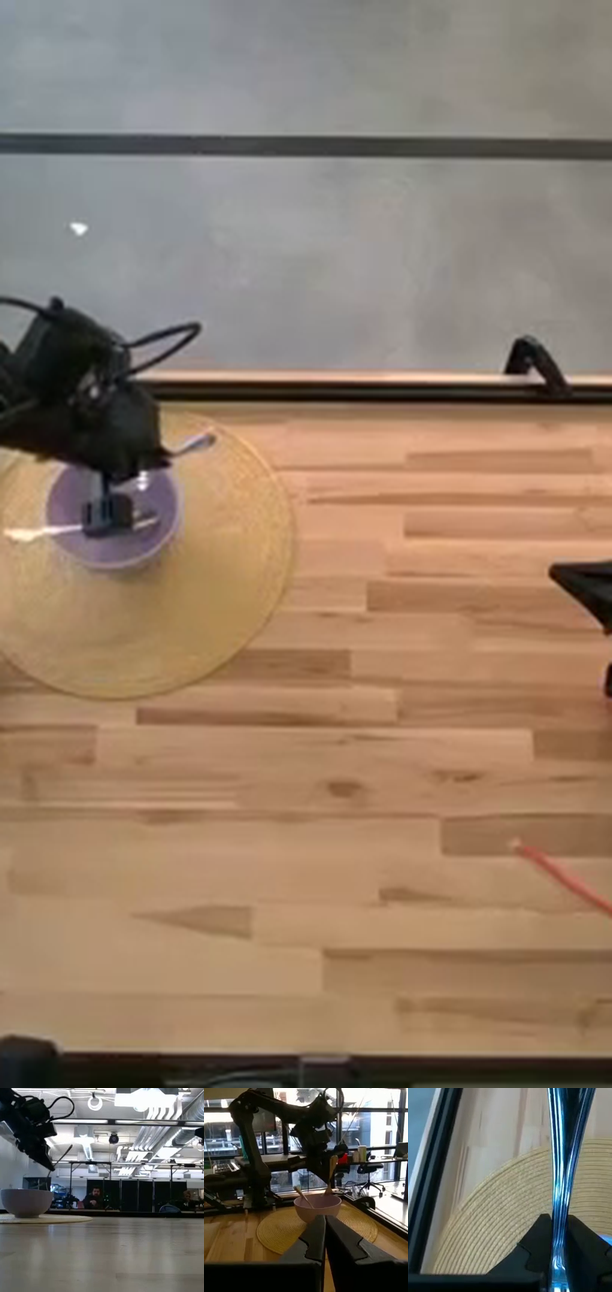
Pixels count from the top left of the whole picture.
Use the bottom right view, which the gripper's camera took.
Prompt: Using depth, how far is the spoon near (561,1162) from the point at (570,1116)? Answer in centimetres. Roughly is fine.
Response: 2 cm

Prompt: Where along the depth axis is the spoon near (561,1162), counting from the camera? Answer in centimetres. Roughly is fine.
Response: 9 cm

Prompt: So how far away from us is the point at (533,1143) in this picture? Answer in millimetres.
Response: 291 mm

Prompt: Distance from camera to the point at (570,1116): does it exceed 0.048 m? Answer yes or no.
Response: yes

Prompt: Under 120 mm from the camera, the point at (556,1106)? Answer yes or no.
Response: yes

